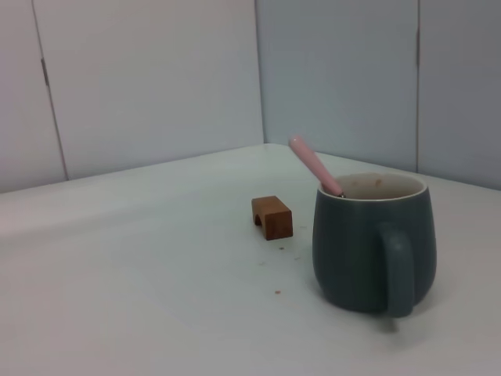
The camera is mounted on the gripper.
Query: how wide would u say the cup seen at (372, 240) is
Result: 8.5 centimetres.
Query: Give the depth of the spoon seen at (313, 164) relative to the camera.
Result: 36.2 centimetres.
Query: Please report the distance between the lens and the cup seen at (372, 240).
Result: 31.4 centimetres.
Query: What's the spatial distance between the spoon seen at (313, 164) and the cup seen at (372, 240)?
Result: 7.8 centimetres.
